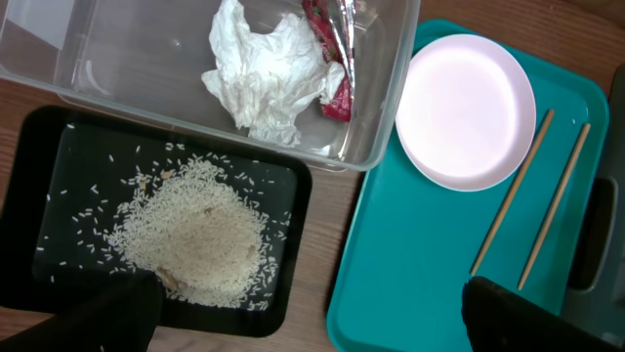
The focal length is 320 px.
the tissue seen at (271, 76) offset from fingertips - 2 inches left / 1 inch up / 11 inches forward
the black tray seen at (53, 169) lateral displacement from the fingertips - 10 inches left
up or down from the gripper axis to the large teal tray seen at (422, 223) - down
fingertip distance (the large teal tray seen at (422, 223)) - 13 inches
